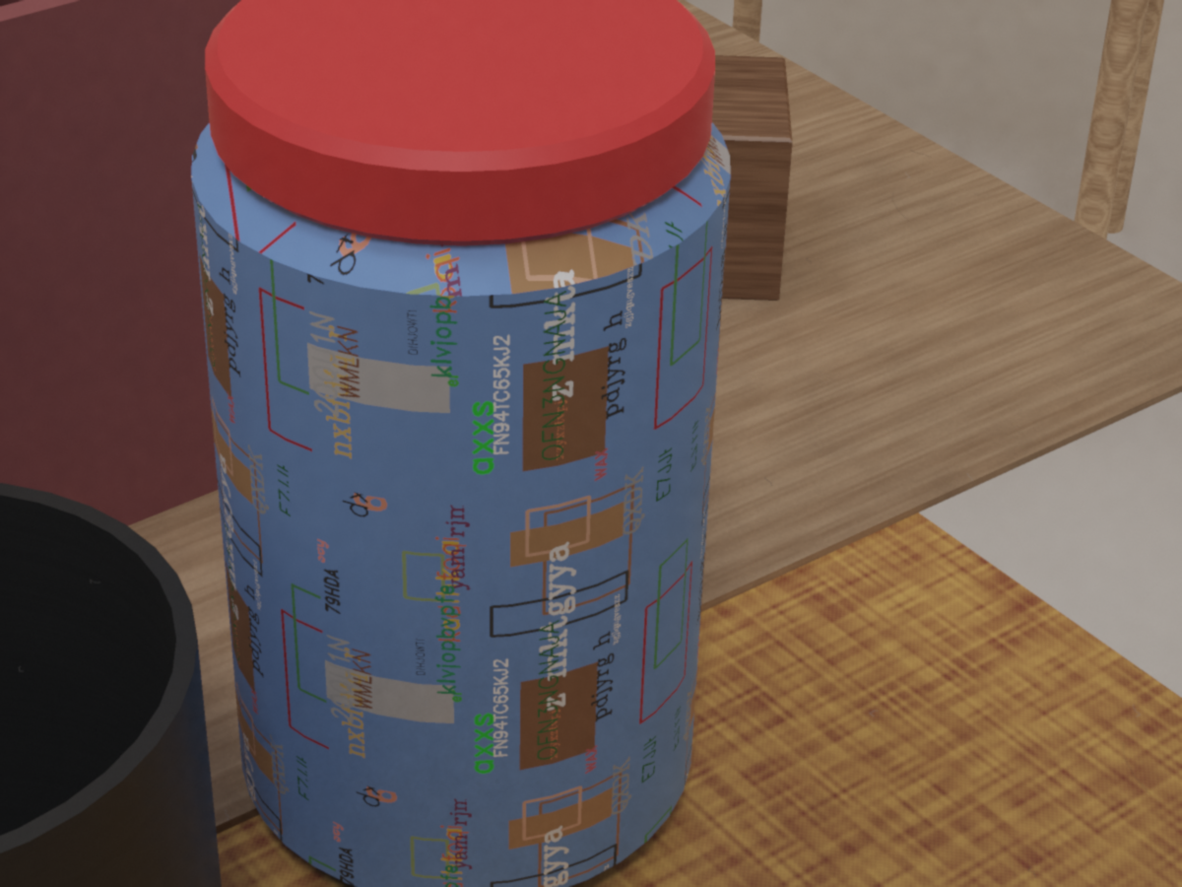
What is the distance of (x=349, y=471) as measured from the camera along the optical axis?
34.3 cm

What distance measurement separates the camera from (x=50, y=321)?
0.449 m

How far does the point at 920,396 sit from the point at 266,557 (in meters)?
0.215

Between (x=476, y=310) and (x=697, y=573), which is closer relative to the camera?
(x=476, y=310)

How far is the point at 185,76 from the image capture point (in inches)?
17.41

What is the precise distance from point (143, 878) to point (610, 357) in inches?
3.93

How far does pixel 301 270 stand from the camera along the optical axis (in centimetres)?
32.7

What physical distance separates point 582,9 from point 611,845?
0.144 meters

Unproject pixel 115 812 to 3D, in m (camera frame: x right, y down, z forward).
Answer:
(-0.064, 0.050, 0.307)

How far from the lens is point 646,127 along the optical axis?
325 mm

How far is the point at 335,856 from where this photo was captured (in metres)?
0.394

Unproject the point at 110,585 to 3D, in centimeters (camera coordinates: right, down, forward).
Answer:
(-7.5, 2.2, 35.7)

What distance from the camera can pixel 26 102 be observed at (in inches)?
16.64

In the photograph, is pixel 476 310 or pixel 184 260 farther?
pixel 184 260

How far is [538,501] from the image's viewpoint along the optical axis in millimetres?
345

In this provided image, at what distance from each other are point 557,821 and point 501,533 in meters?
0.064

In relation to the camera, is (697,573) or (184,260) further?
(184,260)

